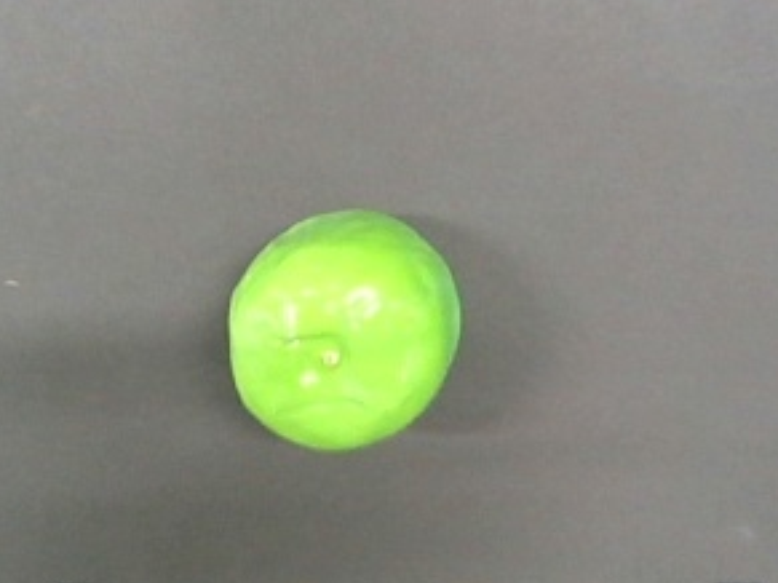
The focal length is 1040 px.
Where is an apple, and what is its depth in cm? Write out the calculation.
Pixel: (348, 330)
Edges: (344, 212), (344, 450)
Apparent size = 450 − 212 = 238 px
Physical size ≈ 7.1 cm
Distance from the camera = focal length × physical size ÷ apparent size = 1040 × 7.1 ÷ 238 = 31.0 cm
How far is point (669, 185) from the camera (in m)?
0.356
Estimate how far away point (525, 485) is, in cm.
37.3
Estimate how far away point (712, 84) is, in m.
0.350
